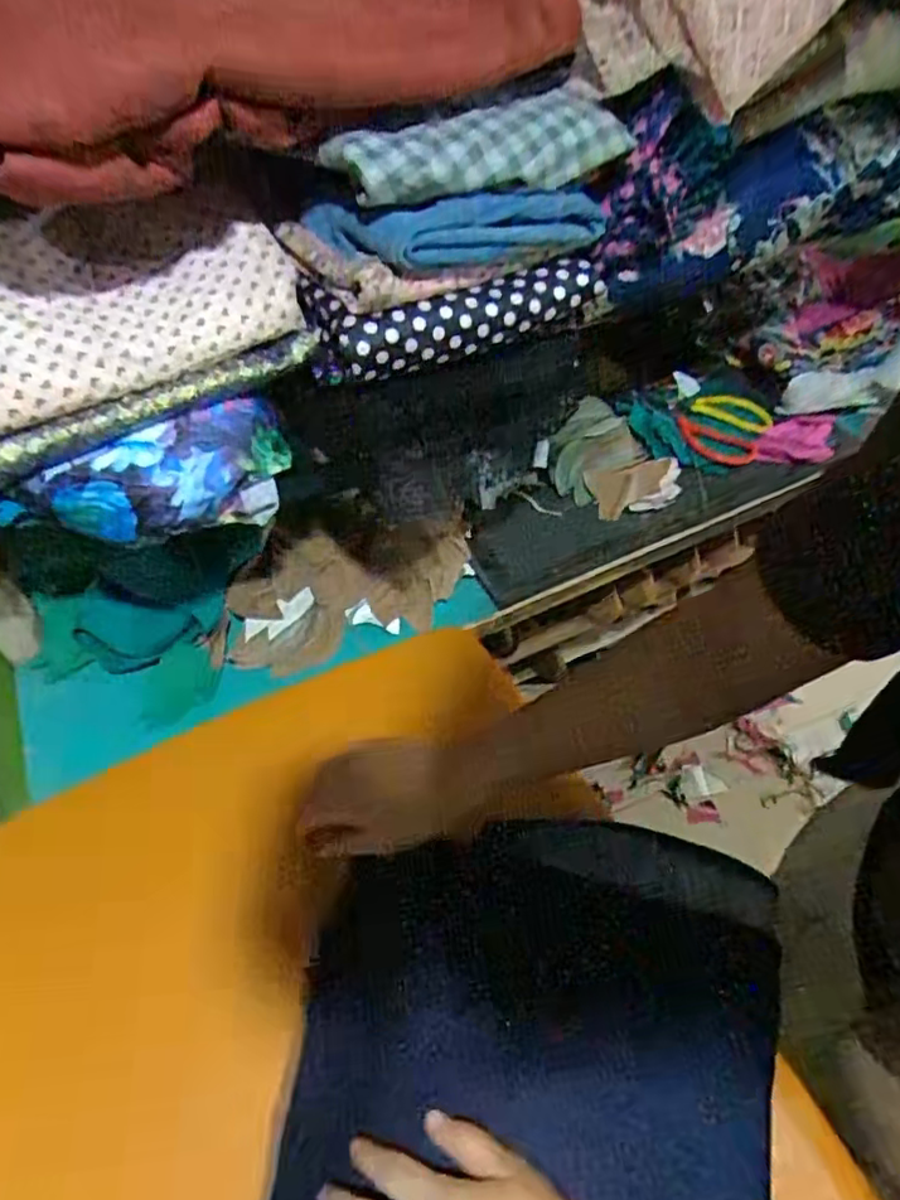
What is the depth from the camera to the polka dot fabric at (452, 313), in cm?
57.7
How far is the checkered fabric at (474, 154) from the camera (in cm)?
51.1
